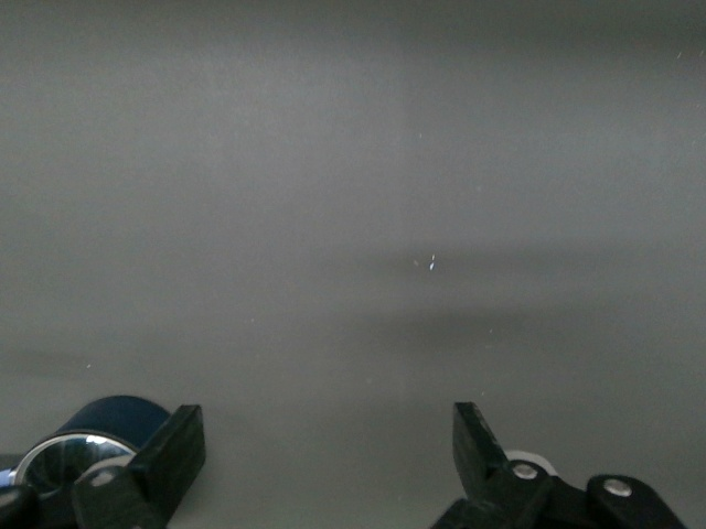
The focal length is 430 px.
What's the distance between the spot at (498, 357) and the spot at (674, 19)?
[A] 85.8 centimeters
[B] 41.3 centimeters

B

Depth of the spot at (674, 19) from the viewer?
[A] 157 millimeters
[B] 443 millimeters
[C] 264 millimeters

B

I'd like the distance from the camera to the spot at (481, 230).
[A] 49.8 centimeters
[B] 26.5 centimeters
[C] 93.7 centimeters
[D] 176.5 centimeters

A

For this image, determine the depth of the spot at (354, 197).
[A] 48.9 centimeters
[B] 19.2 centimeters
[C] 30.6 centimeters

A

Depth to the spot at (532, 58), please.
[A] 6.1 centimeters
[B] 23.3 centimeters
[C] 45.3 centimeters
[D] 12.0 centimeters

C

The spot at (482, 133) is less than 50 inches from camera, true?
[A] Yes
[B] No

A

